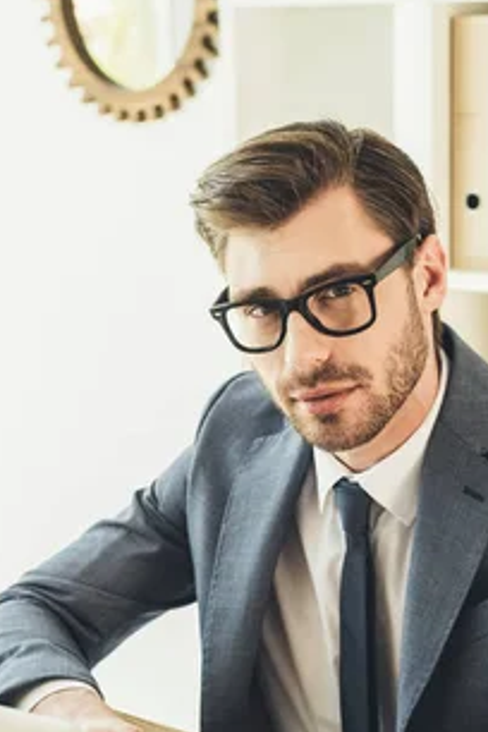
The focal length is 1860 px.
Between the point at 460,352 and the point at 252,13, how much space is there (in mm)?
1061

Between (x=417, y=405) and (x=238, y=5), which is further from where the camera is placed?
(x=238, y=5)

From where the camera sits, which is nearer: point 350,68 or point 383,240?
point 383,240

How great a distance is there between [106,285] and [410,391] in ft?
5.61

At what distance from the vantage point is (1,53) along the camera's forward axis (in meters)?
3.66

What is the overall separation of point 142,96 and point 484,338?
37.9 inches

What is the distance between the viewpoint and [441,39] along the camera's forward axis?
2.60 meters

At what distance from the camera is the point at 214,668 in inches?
79.4

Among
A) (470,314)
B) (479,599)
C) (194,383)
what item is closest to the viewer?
(479,599)

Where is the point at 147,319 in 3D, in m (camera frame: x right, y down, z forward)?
(-0.18, -0.09, 3.49)

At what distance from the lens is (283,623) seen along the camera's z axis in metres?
2.03

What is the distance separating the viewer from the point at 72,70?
3484mm

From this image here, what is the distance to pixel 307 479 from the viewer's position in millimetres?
2012

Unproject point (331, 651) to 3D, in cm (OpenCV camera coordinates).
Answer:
(9, 30, 198)

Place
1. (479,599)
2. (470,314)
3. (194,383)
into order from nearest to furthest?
(479,599) → (470,314) → (194,383)

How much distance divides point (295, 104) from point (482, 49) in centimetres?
41

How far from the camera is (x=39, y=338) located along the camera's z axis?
3.70 m

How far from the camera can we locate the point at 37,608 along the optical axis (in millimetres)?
2068

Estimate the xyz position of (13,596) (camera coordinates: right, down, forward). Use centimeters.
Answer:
(-26, 26, 209)

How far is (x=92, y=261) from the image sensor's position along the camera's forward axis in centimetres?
357

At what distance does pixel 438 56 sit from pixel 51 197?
1213 mm

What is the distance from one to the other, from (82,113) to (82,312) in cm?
38

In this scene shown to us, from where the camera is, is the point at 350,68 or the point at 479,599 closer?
the point at 479,599
